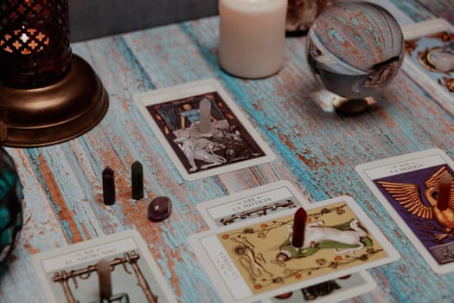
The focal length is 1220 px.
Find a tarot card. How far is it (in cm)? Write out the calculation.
Position in the image: (201, 129)
Edge pixels: (139, 94), (271, 160)
Size in the image = √((271 − 139)² + (160 − 94)²) = 148 px
Physical size ≈ 12.2 cm
Depth = focal length × physical size ÷ size in the image = 1220 × 12.2 ÷ 148 = 100.6 cm
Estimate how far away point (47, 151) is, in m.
0.984
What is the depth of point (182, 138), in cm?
100.4
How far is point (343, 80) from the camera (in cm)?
98.4
